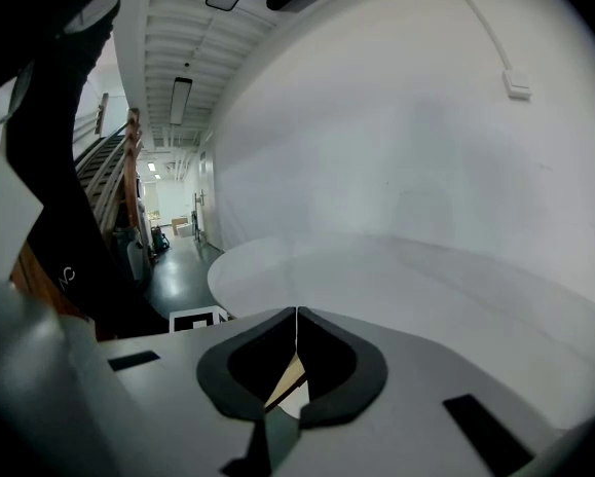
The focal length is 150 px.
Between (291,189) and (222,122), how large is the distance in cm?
168.1

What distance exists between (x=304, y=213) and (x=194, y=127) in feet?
9.477

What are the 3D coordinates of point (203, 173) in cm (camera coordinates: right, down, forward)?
(-171.7, -119.0, 248.9)

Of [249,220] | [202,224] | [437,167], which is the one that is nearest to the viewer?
[437,167]

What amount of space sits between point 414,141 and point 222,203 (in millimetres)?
2079

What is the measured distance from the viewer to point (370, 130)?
0.486 metres

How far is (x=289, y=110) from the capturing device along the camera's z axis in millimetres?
764

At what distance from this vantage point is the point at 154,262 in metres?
2.104

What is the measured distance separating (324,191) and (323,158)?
15.6cm

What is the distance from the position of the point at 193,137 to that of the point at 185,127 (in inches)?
33.61

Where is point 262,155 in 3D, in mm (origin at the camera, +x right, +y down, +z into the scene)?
(-256, -604, 1046)

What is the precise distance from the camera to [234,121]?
133.0 centimetres

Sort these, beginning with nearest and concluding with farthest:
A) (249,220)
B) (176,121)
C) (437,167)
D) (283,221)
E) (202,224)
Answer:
(437,167) → (283,221) → (249,220) → (176,121) → (202,224)

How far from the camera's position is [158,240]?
249.1 cm

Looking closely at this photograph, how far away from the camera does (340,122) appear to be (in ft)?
1.856

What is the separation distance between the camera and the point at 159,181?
12.941ft

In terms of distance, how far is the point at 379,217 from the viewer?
543mm

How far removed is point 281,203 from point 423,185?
2.537 ft

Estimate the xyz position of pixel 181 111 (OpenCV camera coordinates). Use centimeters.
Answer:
(-157.8, -170.8, 145.4)

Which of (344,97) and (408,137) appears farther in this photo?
(344,97)

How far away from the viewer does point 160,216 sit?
13.315 feet

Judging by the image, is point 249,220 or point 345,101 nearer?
point 345,101
